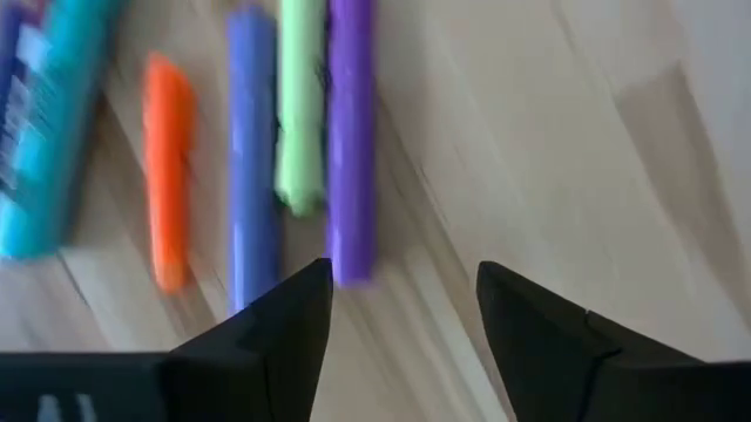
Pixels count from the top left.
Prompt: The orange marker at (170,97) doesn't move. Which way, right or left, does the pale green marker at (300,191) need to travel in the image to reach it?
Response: left

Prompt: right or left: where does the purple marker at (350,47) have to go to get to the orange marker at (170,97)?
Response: left

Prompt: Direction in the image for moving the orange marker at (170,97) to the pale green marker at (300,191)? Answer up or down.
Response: down

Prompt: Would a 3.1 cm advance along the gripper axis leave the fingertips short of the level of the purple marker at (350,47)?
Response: yes

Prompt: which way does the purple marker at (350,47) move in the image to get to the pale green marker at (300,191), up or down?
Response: down

